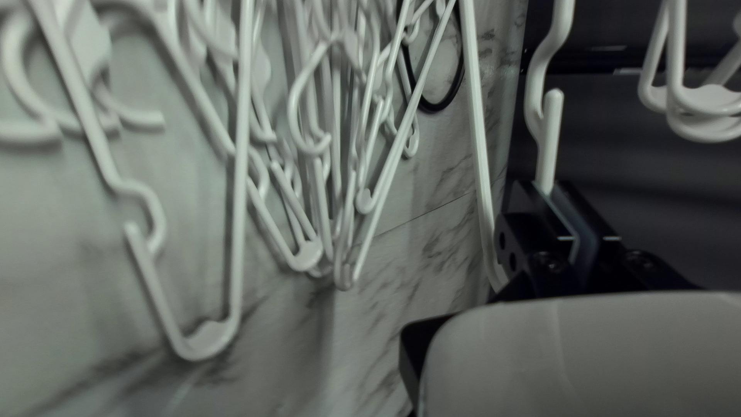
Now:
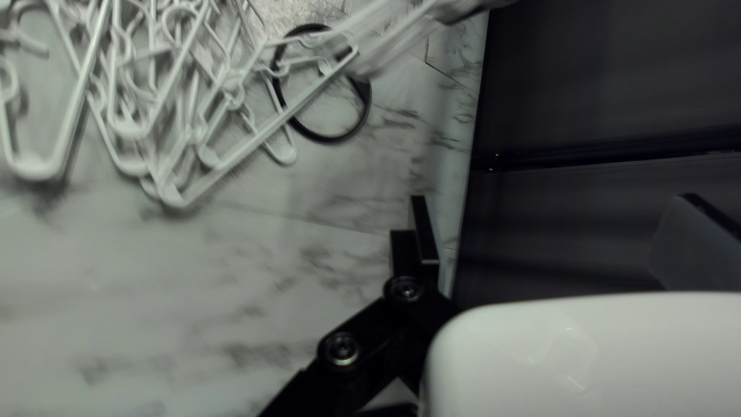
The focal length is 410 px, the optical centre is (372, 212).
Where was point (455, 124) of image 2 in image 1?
[514, 32]
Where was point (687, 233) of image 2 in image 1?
on the gripper
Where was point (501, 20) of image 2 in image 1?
out of view
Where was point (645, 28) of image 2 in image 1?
out of view
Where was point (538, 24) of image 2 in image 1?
out of view
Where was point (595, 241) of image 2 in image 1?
[630, 142]
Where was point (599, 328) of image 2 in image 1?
on the gripper
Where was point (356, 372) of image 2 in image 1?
on the gripper
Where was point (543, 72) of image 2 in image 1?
out of view
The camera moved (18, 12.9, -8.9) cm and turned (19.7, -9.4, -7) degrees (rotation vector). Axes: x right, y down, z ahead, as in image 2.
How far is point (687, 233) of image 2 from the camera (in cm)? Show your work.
Match in image 1: it moves with the camera, so can't triangulate
Depth by eye ≈ 13.0 cm
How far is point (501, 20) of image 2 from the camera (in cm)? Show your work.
Match in image 1: out of view, so can't triangulate
Depth by eye ≈ 88.5 cm
